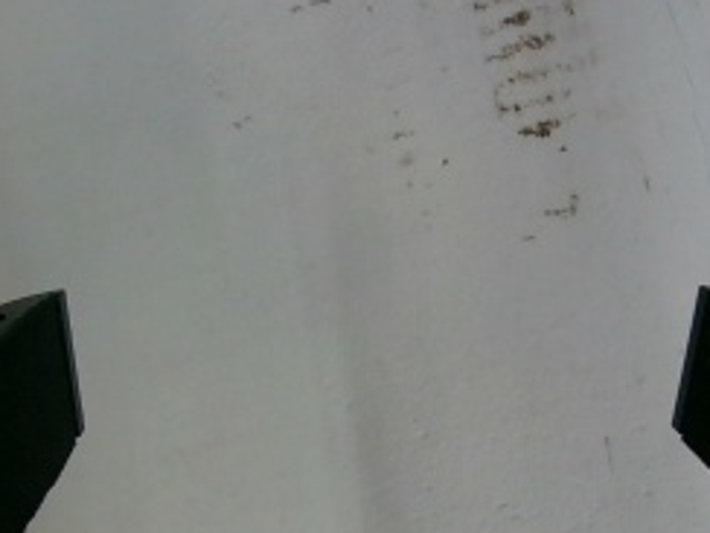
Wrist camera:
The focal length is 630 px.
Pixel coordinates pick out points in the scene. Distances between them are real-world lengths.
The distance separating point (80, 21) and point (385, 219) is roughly fifteen centimetres.
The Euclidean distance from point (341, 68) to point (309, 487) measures seventeen centimetres.
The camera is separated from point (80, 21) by twenty-five centimetres.
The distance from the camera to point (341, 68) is twenty-six centimetres.
